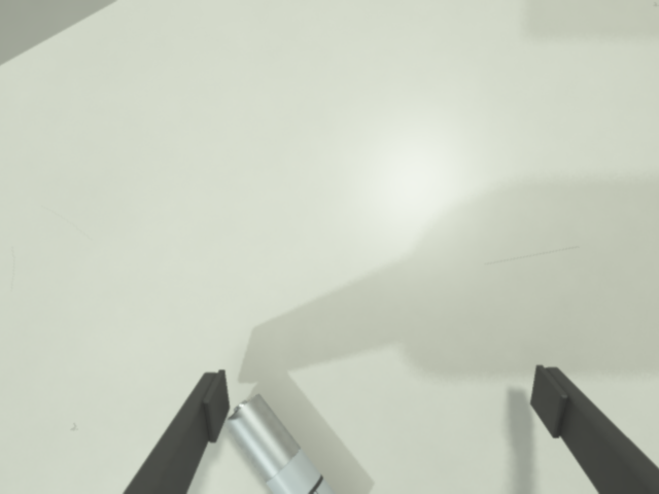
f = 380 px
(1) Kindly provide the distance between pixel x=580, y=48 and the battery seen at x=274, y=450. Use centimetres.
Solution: That's roughly 20.6 cm.
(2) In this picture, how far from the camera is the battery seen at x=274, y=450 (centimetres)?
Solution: Depth: 11.7 cm.
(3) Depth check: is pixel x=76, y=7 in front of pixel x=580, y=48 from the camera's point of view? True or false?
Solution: false
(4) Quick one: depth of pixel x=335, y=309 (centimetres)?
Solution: 14.1 cm, roughly.
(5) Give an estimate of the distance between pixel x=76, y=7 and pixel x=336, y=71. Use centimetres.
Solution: roughly 135.7 cm
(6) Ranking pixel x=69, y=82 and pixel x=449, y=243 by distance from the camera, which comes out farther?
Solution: Pixel x=69, y=82 is farther.
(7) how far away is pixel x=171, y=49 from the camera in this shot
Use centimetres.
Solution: That's 17.4 cm.
